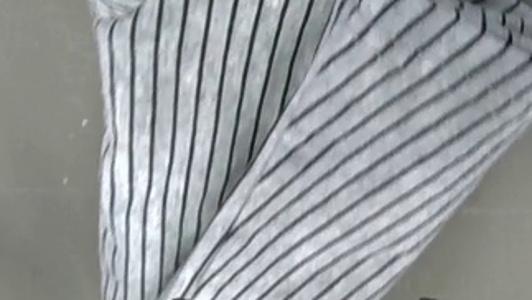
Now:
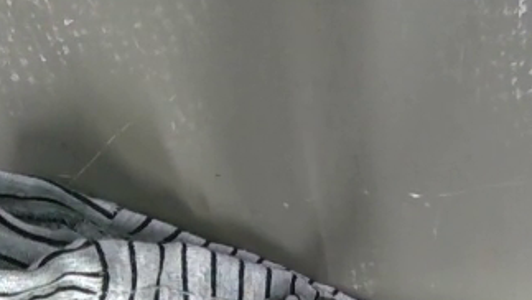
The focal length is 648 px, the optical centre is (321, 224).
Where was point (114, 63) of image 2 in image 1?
out of view
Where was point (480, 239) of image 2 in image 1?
out of view
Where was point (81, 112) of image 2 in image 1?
out of view
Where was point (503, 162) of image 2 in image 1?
out of view
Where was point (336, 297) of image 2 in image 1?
out of view
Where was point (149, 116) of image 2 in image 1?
out of view
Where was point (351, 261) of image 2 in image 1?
out of view
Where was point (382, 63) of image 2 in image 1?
out of view
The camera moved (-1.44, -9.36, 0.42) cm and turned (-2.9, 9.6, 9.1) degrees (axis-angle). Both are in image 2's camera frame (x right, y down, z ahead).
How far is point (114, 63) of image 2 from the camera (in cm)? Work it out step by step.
In image 1: out of view, so can't triangulate
Depth by eye ~ 11.9 cm
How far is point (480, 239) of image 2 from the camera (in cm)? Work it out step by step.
In image 1: out of view, so can't triangulate
Depth by eye ~ 13.9 cm
